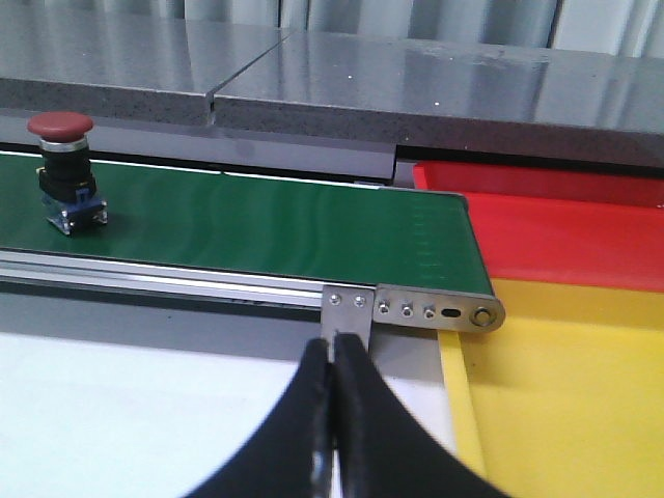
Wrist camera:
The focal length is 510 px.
Scanning this image left to right, as in English, would you reach the yellow tray located at (556, 393) after or before the centre?
After.
Suppose the red button located at (65, 127) and a cup placed at the exact middle of the image trade positions. Which way does the red button located at (65, 127) travel, left or right?
Right.
If someone blew on the red button located at (65, 127) from the side facing the middle of the photo, which way would it drift in the image, left or right?
Left.
Moving sideways at a steady speed, the yellow tray located at (556, 393) would exit the picture quickest by heading which way, left or right?
Right.
